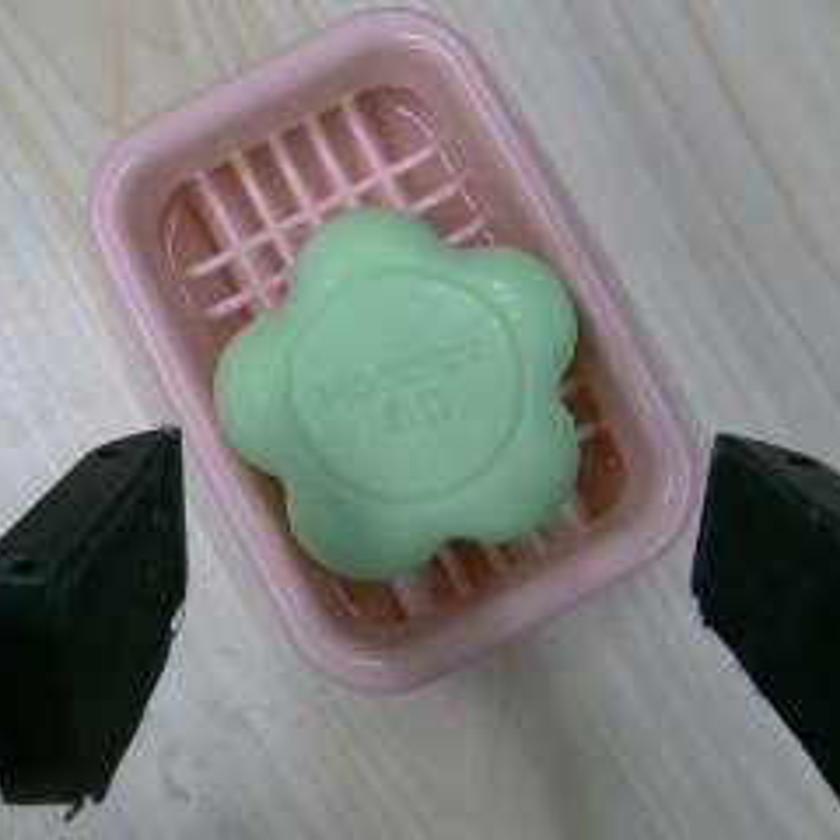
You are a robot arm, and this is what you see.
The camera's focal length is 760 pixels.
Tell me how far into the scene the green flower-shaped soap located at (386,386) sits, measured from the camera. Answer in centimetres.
12.4 cm from the camera.
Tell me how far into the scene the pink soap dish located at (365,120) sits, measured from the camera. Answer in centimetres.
16.5 cm from the camera.
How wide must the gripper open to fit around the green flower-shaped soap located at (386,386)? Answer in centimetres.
Roughly 5.8 cm.
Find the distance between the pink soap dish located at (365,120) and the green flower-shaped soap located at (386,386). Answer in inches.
It comes to 2.8 in.
